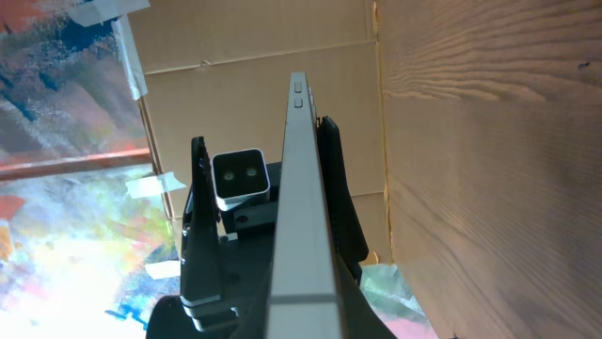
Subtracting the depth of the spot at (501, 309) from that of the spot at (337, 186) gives -200 mm.
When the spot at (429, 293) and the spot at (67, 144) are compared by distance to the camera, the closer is the spot at (429, 293).
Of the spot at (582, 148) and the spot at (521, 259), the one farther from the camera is the spot at (521, 259).
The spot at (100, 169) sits 820 mm from the camera.
